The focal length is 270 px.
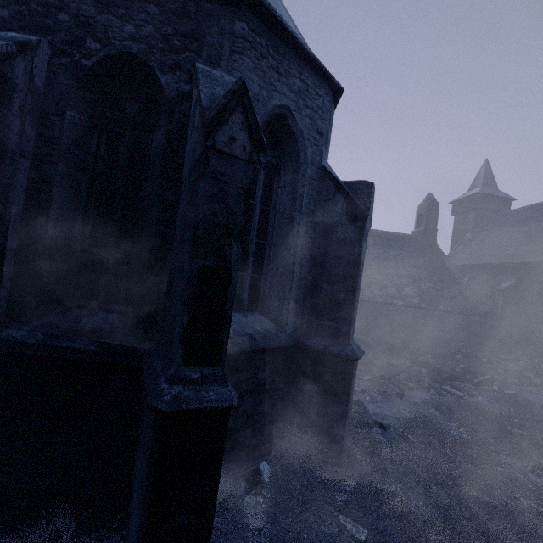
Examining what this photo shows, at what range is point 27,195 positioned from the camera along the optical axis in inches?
144

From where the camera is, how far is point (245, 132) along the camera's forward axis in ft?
8.75

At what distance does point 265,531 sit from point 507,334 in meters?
25.0

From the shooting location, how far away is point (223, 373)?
2.69 m

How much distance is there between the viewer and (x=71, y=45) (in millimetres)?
3727

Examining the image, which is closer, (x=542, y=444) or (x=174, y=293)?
(x=174, y=293)

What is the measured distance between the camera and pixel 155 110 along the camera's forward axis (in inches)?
159

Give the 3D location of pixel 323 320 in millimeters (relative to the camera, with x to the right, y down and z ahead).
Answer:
(992, 927, 5160)

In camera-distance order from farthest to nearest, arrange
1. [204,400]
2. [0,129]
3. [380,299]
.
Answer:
1. [380,299]
2. [0,129]
3. [204,400]

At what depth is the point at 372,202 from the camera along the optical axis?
5.22 m

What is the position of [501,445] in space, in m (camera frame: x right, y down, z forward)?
(5.54, 4.19, 6.53)

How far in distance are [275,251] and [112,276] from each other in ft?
8.94

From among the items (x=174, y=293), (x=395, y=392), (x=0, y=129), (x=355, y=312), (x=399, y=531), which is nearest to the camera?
(x=174, y=293)

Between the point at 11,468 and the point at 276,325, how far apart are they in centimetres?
388

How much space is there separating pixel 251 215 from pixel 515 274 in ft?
83.3

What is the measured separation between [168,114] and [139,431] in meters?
4.12

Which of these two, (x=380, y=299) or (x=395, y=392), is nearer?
(x=395, y=392)

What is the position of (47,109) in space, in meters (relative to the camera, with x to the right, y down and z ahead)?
(-3.06, -2.22, 3.71)

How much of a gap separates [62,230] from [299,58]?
4738 mm

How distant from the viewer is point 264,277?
204 inches

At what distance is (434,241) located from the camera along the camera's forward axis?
2427cm

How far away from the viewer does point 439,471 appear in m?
5.12

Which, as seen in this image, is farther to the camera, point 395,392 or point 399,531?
point 395,392
